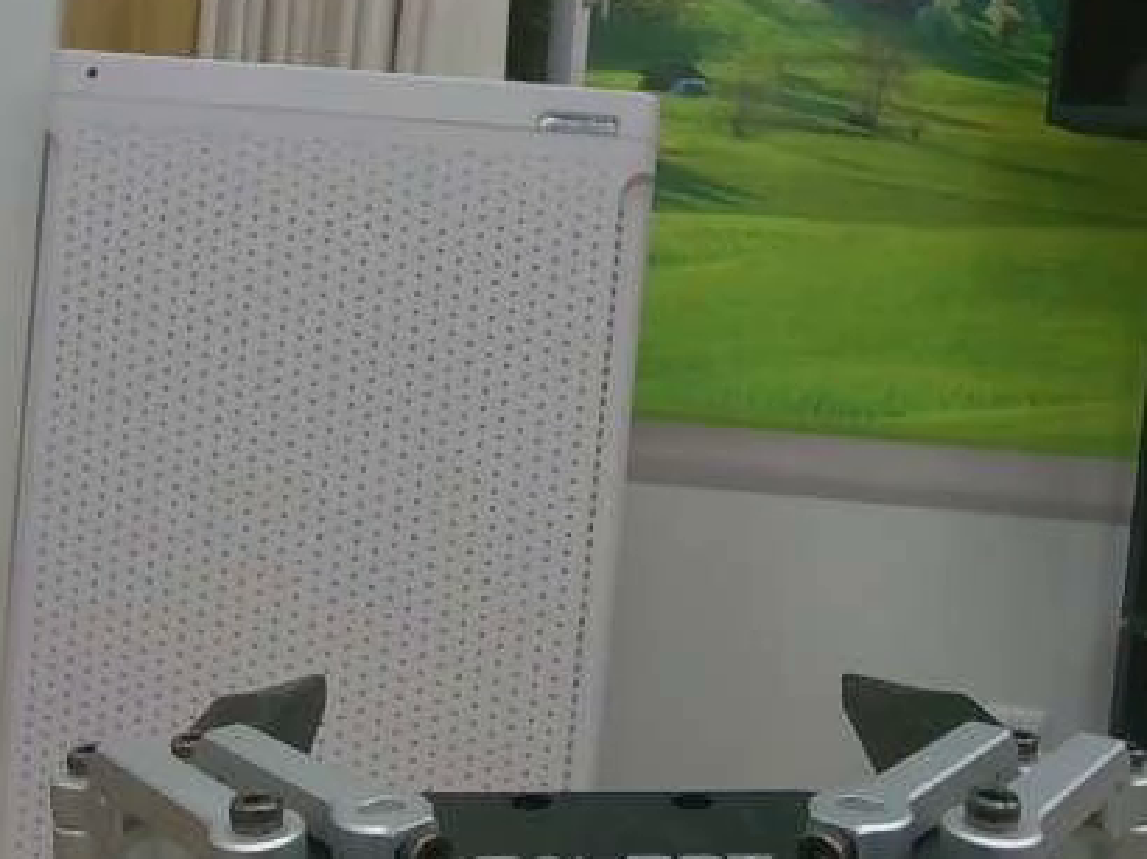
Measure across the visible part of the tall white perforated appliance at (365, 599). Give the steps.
True size ≈ 54.9 cm
Endpoints: (15, 571), (609, 620)
Size in pixels = √((609 - 15)² + (620 - 571)²) = 596 px
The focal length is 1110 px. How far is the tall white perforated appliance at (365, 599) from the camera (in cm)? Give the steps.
Depth = focal length × true size / size in pixels = 1110 × 54.9 / 596 = 102.2 cm
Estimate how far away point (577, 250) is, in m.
0.959
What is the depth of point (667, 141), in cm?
146.5
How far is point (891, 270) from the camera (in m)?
1.454
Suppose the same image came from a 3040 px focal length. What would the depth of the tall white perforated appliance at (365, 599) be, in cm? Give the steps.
Depth = focal length × true size / size in pixels = 3040 × 54.9 / 596 = 280.0 cm
